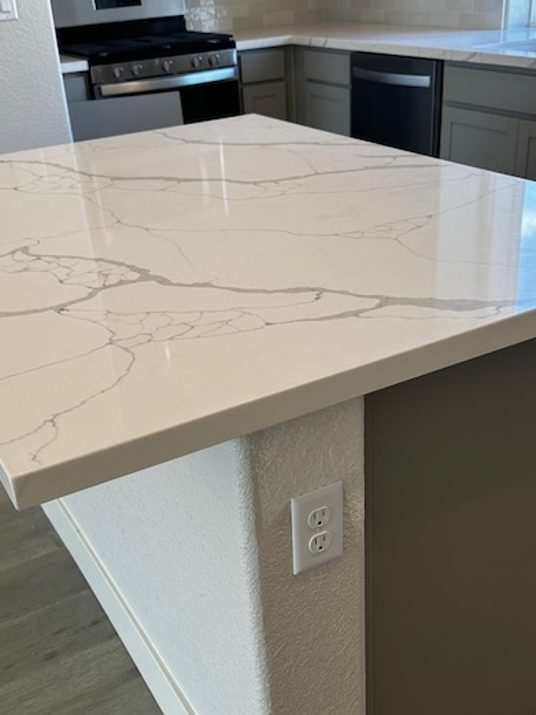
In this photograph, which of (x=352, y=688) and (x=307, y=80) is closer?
(x=352, y=688)

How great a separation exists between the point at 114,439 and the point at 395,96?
3130 mm

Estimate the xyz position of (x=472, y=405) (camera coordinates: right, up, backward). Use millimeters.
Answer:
(279, -66, -1166)

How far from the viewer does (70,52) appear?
374 centimetres

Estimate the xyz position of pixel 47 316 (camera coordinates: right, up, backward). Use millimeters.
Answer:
(-281, 52, -1089)

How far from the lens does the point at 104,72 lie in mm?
3582

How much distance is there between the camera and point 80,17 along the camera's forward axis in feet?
13.2

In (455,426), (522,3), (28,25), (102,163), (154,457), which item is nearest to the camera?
(154,457)

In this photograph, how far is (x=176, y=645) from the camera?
1.49m

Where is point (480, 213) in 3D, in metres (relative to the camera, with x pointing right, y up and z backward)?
(0.34, 0.23, -1.40)

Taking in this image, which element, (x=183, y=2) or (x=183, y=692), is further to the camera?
(x=183, y=2)

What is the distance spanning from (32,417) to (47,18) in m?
2.75

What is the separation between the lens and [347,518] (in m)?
1.10

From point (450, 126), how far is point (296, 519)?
2659 mm

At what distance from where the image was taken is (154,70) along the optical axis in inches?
145

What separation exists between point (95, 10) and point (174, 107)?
0.73m

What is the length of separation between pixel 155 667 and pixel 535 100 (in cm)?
232

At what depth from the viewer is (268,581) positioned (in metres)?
1.05

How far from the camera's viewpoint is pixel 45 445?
2.54 feet

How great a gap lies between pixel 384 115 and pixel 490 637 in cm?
276

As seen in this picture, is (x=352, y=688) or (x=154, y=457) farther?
(x=352, y=688)

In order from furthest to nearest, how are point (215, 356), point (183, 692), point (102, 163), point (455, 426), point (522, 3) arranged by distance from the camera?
point (522, 3) → point (102, 163) → point (183, 692) → point (455, 426) → point (215, 356)

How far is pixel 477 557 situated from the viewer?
1.29 m
